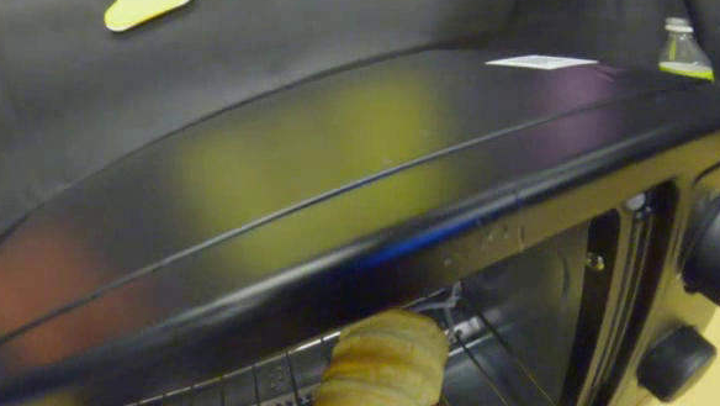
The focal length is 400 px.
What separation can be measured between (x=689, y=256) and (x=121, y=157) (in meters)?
0.497

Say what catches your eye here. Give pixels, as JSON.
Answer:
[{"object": "small bottle", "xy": [683, 51]}, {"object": "open toaster oven", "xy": [311, 221]}]

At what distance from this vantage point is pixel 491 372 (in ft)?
0.531

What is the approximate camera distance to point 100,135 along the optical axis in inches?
15.32

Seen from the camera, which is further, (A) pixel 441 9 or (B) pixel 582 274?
(A) pixel 441 9

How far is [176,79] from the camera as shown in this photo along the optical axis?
0.406 metres

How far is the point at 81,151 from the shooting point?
0.385m

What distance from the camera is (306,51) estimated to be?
0.440 meters

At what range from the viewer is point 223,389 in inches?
7.30

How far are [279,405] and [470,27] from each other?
540mm

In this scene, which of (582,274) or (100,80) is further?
(100,80)

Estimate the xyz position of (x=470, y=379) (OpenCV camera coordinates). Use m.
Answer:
(0.052, 0.094, 0.164)

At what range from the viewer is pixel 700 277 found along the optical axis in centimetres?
7.6

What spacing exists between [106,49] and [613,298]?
0.525m

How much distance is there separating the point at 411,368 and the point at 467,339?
7.0cm

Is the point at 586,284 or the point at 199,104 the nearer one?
the point at 586,284

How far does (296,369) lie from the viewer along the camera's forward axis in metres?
0.188

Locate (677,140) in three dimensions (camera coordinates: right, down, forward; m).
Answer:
(0.066, -0.019, 0.062)
